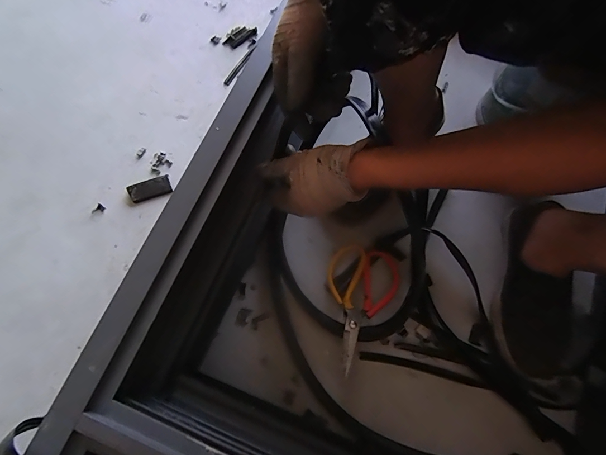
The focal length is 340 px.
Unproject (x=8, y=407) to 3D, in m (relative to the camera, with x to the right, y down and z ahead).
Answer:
(-0.405, 0.248, 0.470)

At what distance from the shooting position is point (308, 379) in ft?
1.588

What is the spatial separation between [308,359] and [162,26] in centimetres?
69.8

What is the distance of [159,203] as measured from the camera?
0.561m

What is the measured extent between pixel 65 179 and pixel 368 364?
1.854ft

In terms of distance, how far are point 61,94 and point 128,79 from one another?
124mm

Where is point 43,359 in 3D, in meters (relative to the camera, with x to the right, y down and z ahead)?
(-0.372, 0.189, 0.491)

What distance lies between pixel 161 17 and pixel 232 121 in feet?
1.771

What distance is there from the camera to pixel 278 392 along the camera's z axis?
475 mm

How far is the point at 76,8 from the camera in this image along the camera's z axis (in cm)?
72.4

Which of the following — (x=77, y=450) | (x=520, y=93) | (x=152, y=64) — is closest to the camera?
(x=77, y=450)

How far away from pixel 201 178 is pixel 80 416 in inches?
8.19

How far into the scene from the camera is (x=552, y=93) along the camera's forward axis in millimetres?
479

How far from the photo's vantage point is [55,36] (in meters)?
0.694

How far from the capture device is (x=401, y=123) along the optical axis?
43.6 cm

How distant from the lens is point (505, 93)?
1.759 feet

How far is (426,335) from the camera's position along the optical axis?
49.0cm

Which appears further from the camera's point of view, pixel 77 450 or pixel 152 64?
pixel 152 64

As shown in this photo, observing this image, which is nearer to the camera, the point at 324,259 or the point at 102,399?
the point at 102,399

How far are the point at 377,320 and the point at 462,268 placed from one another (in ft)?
0.502

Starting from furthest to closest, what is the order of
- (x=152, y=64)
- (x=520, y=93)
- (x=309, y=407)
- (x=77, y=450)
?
(x=152, y=64) → (x=520, y=93) → (x=309, y=407) → (x=77, y=450)

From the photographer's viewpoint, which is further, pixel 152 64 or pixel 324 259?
pixel 152 64

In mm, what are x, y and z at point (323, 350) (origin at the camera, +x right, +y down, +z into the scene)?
(29, 176, 490)
